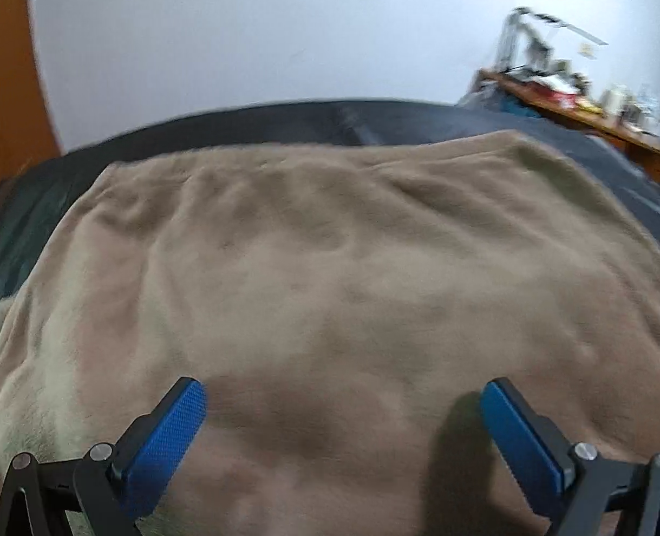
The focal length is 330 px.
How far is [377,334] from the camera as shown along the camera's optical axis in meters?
0.130

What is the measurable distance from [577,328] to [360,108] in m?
0.375

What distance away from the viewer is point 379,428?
10.3cm

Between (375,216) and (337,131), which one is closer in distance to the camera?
(375,216)

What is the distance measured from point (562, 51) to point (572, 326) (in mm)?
1984

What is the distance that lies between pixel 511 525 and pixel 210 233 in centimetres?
19.2

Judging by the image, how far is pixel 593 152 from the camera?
1.349 feet

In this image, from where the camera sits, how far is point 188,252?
6.36 inches

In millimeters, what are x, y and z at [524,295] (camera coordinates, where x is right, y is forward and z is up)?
(96, 142, -13)

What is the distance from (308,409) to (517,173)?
242mm

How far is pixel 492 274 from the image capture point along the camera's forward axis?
15.2 cm

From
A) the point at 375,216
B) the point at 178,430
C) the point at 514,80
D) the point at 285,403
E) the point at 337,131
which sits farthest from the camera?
the point at 514,80

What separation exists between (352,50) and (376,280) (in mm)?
1409

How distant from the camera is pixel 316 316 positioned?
5.36 inches

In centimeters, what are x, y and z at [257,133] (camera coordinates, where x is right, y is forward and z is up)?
(-8.1, 33.8, 14.9)

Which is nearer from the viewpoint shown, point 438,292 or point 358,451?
point 358,451

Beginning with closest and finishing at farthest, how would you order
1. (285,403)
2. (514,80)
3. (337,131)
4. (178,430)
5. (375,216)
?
(178,430) → (285,403) → (375,216) → (337,131) → (514,80)

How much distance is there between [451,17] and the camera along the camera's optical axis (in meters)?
1.089

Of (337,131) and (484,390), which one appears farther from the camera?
(337,131)

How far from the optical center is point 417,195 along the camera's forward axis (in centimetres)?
20.3

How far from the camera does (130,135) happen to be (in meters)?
0.352

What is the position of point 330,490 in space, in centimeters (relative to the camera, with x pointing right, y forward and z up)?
(-0.1, 8.8, -7.1)

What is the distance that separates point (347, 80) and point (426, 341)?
4.783 feet
